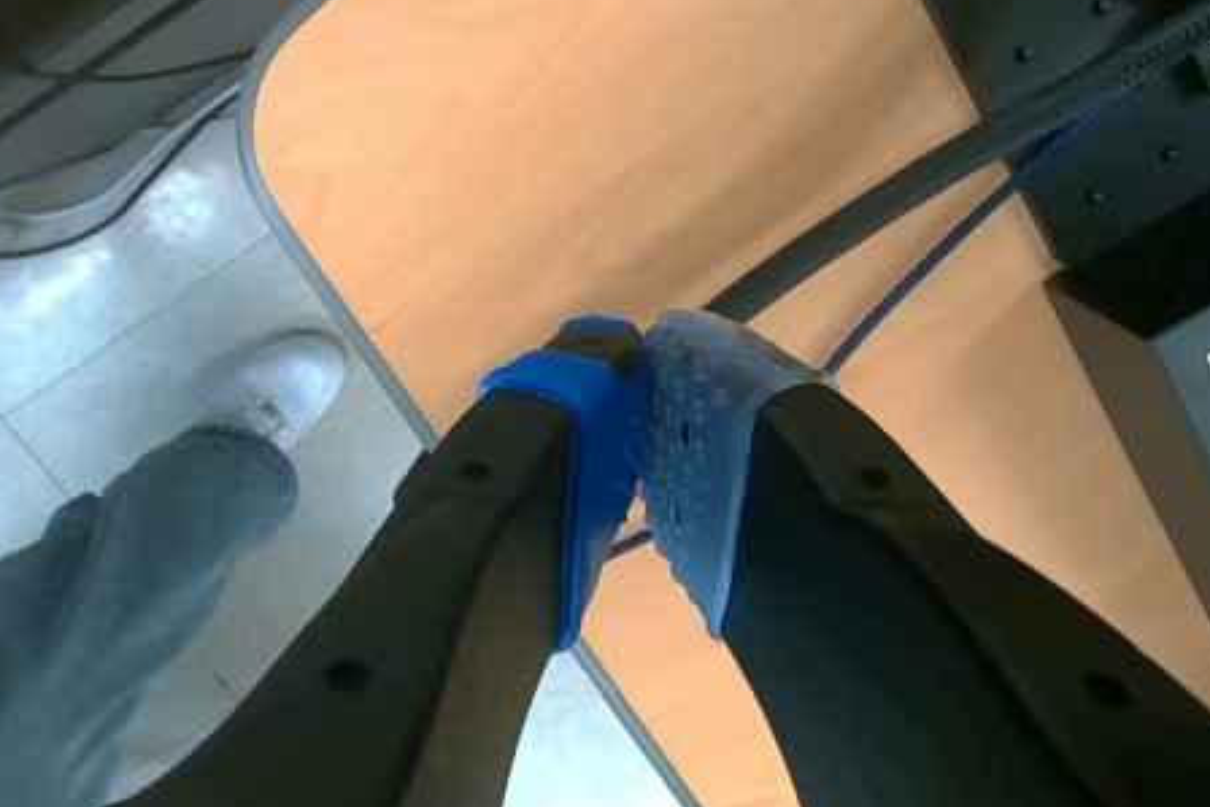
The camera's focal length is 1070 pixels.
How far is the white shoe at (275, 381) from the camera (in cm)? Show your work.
Physical size ≈ 13.4 cm
Edge pixels: (221, 364), (334, 401)
Size in pixels = √((334 − 221)² + (401 − 364)²) = 119 px
Depth = focal length × physical size ÷ size in pixels = 1070 × 13.4 ÷ 119 = 120.5 cm
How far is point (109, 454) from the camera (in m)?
1.245
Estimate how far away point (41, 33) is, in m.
0.548
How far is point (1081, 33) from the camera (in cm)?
37.2
